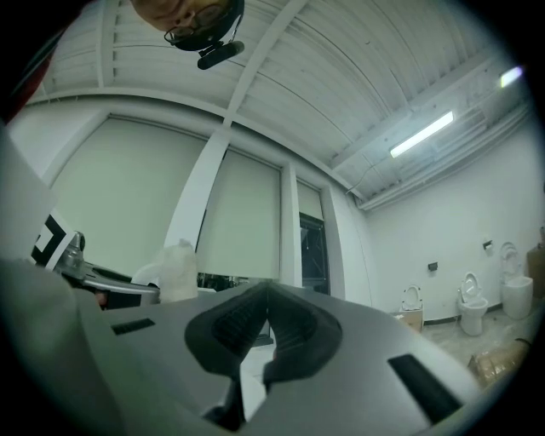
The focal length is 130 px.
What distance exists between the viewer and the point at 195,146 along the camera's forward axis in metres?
1.23

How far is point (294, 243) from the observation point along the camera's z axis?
1176mm

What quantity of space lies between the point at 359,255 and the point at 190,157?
2.69 metres

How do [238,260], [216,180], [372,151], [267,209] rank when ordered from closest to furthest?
[238,260], [216,180], [267,209], [372,151]

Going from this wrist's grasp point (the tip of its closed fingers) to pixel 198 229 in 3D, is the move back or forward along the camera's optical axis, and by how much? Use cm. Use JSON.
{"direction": "forward", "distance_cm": 72.6}

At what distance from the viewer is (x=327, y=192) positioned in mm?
2038

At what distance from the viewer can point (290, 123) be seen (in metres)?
1.44

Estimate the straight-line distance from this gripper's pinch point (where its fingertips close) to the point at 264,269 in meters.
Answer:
1.11

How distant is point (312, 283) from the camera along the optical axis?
4.903 ft

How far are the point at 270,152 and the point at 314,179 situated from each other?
85.1 centimetres

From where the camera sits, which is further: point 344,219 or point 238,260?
point 344,219

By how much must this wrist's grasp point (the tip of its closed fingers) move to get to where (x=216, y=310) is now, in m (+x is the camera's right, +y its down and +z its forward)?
(-0.022, -0.004, -0.048)

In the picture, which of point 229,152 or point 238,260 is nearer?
point 238,260

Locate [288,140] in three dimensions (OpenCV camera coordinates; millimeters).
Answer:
(241, -1012, 1506)

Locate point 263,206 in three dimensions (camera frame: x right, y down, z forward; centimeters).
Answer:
(-6.5, -14.0, 139.3)

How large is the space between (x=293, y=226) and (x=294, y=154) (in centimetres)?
116.0

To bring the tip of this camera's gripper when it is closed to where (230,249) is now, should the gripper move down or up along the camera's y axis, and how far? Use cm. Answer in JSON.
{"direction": "down", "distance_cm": 19.7}

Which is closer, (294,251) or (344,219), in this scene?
(294,251)

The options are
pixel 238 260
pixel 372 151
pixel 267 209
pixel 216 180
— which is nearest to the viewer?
pixel 238 260

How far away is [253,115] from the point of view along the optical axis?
1350mm

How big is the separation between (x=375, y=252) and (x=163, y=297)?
3.17 m

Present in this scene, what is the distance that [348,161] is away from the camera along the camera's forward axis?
1687mm

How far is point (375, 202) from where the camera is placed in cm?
220.8

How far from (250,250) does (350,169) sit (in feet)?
7.21

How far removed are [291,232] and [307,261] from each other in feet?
2.09

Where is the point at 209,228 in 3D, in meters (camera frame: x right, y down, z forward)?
(-0.502, 0.077, 1.016)

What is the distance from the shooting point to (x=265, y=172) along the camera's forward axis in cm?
161.2
